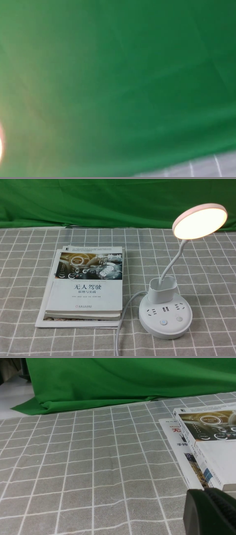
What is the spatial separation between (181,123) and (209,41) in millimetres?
157

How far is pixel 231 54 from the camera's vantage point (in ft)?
2.00

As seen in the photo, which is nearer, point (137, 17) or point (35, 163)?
point (137, 17)

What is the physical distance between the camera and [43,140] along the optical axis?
701 mm

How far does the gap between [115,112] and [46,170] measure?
0.17 meters

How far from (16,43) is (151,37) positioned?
0.22 m

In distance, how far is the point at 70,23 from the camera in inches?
24.38

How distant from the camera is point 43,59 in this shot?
0.65 metres

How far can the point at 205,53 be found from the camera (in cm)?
61.3

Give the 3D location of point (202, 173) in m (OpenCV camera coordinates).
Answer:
(0.143, 0.144, 0.621)

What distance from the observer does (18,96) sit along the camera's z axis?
67.6 centimetres

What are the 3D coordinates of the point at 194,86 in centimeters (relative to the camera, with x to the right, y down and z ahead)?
(13.1, -0.3, 63.8)

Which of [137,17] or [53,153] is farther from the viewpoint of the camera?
[53,153]

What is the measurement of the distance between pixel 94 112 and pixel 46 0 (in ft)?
0.67

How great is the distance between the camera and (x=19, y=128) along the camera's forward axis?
69.6cm

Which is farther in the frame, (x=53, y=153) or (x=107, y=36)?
(x=53, y=153)

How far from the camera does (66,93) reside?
665mm

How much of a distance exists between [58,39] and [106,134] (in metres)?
0.19

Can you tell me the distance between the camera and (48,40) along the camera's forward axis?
24.93 inches

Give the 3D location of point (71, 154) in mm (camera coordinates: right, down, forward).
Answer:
(-83, 120, 707)

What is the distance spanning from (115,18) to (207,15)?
0.15 metres
